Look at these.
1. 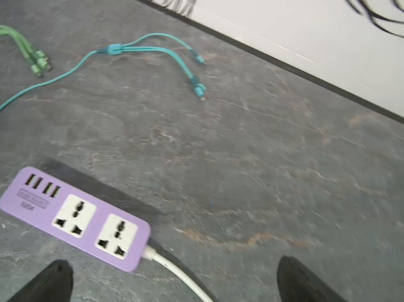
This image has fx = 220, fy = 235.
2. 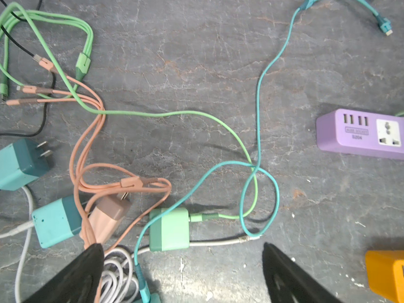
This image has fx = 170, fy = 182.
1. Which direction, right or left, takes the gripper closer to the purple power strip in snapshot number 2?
Right
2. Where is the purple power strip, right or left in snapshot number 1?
Left
